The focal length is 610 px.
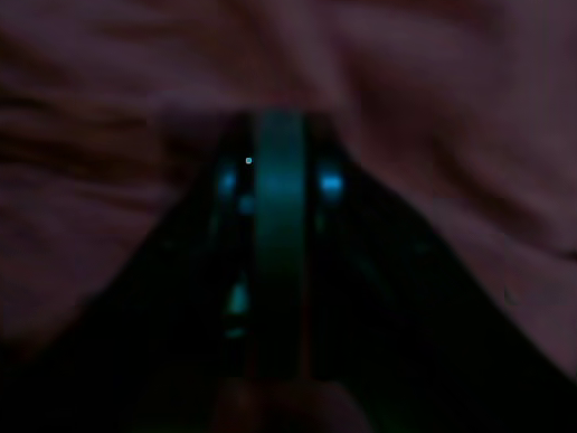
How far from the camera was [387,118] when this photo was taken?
0.431 feet

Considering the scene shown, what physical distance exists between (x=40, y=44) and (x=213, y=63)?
0.119 ft

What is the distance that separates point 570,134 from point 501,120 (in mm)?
17

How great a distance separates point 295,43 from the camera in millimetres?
128

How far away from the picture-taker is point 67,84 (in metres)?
0.13

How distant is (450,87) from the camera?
0.419ft

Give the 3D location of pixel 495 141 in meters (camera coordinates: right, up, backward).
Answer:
(0.044, 0.016, -0.130)

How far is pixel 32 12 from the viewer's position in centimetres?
12.9

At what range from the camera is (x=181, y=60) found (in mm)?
130

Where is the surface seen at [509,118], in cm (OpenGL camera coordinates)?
(4.7, 2.1, -12.8)

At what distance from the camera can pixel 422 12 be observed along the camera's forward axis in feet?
0.41

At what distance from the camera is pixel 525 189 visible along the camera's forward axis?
13.2 centimetres

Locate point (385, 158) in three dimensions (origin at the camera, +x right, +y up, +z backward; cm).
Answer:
(2.1, 1.3, -13.3)

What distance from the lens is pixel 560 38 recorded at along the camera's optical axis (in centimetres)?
12.7

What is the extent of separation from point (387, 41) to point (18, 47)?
78 millimetres
